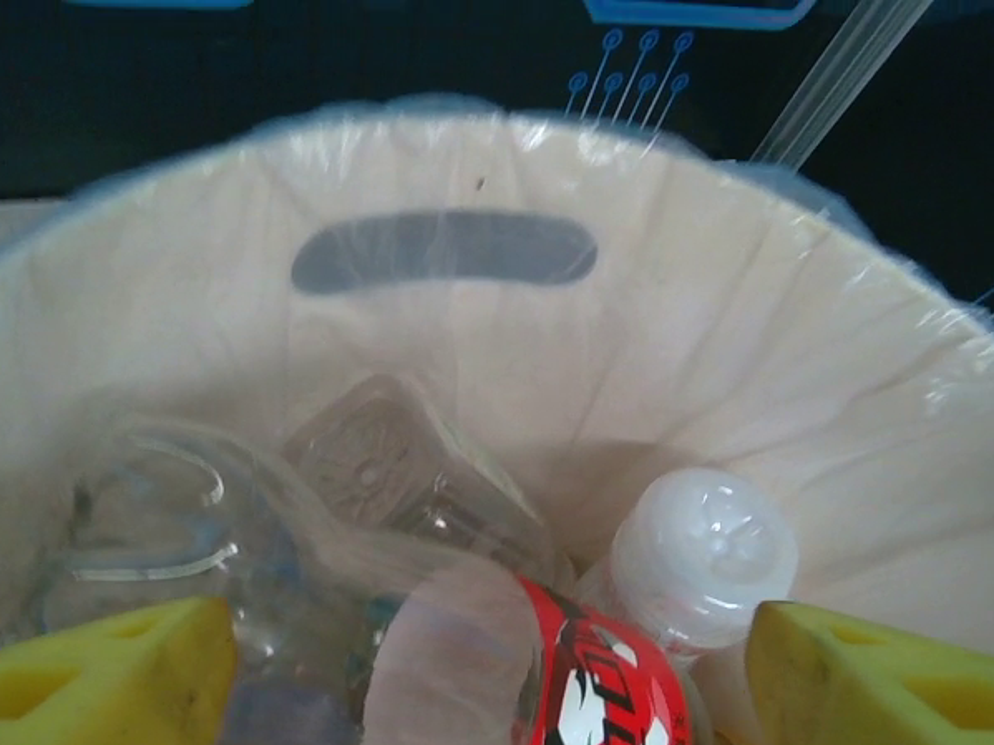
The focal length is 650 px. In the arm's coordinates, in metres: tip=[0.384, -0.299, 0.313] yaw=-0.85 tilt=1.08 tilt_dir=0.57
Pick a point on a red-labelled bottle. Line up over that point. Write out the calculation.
Red-labelled bottle: at (604, 697)
Spot straight below the gripper: (410, 705)
Error right in the image ≈ 0.049 m
Error up in the image ≈ 0.003 m
Image right, in the arm's axes = (cos(yaw), sin(yaw)) = (cos(-0.85), sin(-0.85)) = (0.660, -0.751)
Image up, in the arm's axes = (-sin(yaw), cos(yaw)) = (0.751, 0.660)
Move = error right × image right + error up × image up = 0.049 × (0.660, -0.751) + 0.003 × (0.751, 0.660) = (0.035, -0.035) m
Goal = tip + move = (0.384, -0.299) + (0.035, -0.035) = (0.419, -0.334) m
Length of the move = √(0.035² + (-0.035)²) = 0.049 m
Lined up to begin with (within 0.02 m)? 0.049 ≥ 0.02, so no
